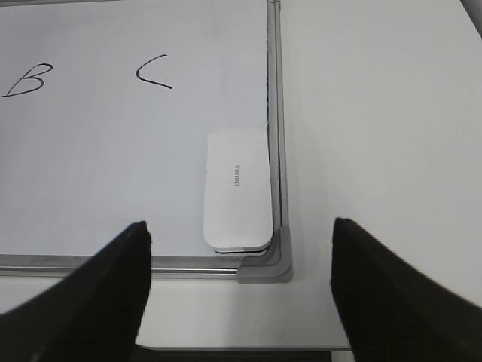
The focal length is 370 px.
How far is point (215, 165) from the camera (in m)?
0.370
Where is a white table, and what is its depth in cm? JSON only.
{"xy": [376, 113], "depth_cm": 42.9}
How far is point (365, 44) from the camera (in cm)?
50.0
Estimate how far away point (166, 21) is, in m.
0.550
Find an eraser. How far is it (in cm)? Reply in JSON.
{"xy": [237, 188], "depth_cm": 35.2}
